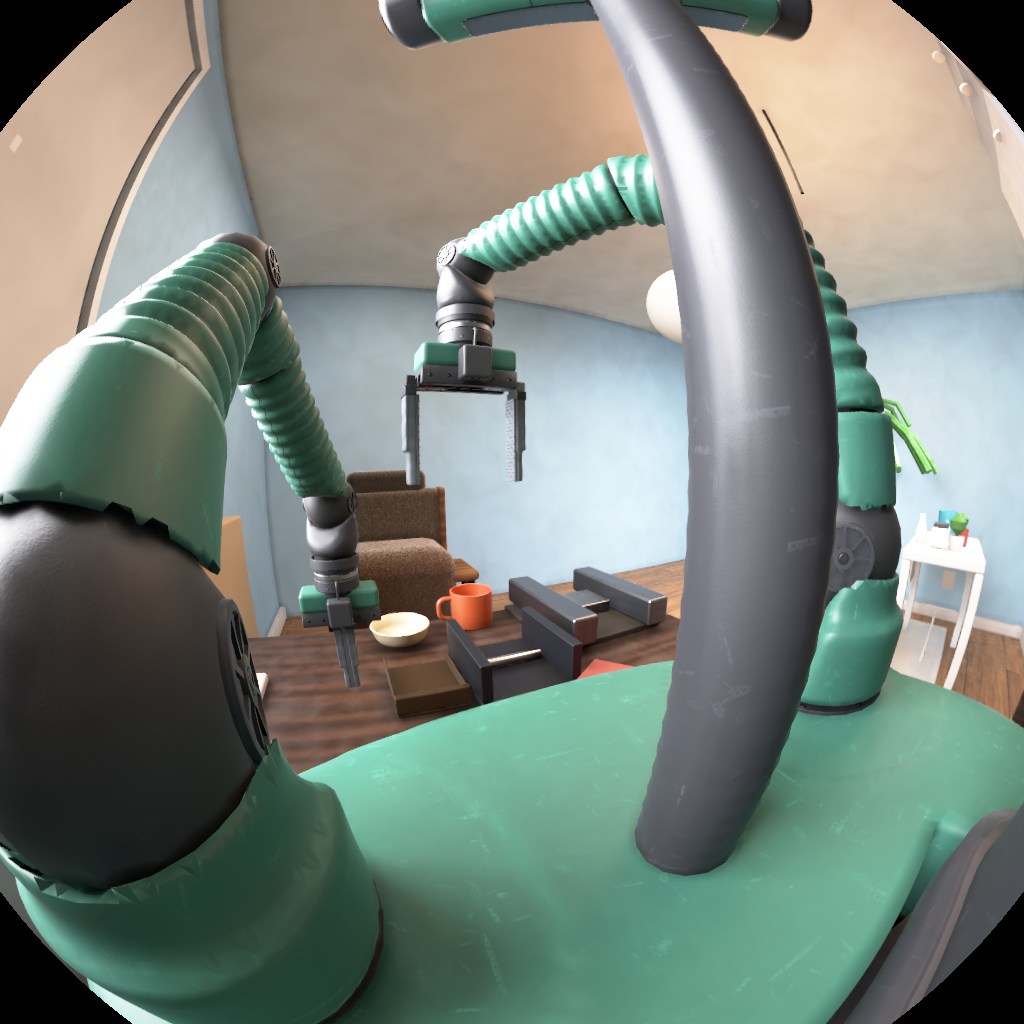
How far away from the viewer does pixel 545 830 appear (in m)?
0.133

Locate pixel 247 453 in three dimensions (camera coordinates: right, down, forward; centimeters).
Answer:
(-168.3, -37.2, 202.5)

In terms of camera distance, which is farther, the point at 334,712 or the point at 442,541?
the point at 442,541

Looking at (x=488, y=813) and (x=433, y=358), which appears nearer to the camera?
(x=488, y=813)

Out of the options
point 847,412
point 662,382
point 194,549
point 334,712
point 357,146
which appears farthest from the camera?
point 662,382

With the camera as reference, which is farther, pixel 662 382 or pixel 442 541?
pixel 662 382

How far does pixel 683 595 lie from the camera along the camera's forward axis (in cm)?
11.1

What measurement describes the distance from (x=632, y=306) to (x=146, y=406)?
391.7 cm

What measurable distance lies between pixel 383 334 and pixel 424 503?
195.3cm

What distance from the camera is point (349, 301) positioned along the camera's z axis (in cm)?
260.7

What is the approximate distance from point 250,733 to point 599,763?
18.2cm

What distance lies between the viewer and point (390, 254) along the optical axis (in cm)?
221.2

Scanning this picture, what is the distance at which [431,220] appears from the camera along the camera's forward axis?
6.084ft

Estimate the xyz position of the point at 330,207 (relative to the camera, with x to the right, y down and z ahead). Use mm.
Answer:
(-1042, -1747, 1541)

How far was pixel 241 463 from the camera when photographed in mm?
1895

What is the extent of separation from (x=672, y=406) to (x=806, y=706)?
175.08 inches

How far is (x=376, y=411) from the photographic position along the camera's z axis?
2.824 meters

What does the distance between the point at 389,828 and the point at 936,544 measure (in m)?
2.481

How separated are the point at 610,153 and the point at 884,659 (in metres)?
2.143

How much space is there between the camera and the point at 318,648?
2.364 feet

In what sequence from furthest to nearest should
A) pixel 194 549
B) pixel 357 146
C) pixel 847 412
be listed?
pixel 357 146 > pixel 847 412 > pixel 194 549

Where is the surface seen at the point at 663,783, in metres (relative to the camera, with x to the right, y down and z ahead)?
(0.055, 0.098, 0.107)

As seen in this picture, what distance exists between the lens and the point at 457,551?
10.561ft
